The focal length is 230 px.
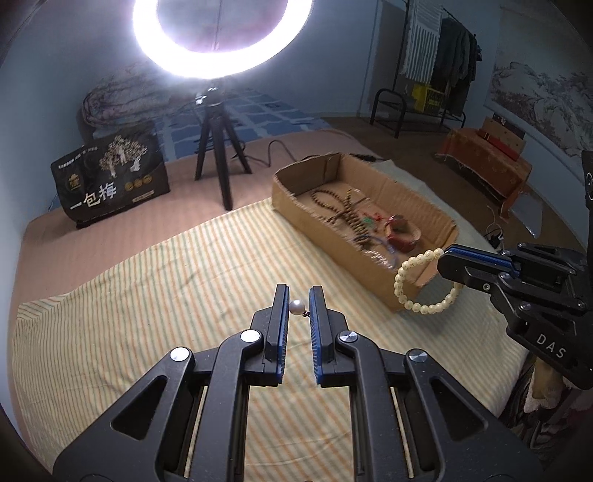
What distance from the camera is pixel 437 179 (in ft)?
4.064

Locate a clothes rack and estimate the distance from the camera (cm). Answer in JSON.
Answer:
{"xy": [445, 67], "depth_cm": 137.8}

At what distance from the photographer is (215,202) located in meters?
0.384

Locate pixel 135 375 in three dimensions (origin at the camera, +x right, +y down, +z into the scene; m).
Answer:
(-0.176, 0.154, 0.165)

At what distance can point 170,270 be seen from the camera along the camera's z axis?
0.270 m

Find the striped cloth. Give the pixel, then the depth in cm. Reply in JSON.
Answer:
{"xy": [185, 278], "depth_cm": 26.5}

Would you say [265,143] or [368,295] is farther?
[265,143]

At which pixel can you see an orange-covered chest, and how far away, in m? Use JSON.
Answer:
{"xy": [486, 163], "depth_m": 1.103}

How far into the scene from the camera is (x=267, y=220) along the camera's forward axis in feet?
1.151

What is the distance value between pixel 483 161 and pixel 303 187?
4.971 feet

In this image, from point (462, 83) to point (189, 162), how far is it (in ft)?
8.486

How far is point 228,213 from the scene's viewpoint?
0.352 metres

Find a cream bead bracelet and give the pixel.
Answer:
[398, 286]

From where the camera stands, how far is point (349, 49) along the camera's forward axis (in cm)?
145.6

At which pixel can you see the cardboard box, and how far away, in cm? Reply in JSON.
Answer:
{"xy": [326, 237], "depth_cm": 28.0}

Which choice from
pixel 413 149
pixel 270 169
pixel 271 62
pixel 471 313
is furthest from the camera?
pixel 413 149

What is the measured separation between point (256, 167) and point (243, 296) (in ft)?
1.017

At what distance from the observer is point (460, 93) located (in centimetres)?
159.6

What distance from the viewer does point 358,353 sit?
0.226 feet

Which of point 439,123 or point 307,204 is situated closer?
point 307,204

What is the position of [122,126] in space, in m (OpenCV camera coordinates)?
(-0.796, -0.488, 0.728)

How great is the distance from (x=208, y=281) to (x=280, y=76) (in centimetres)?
170.6
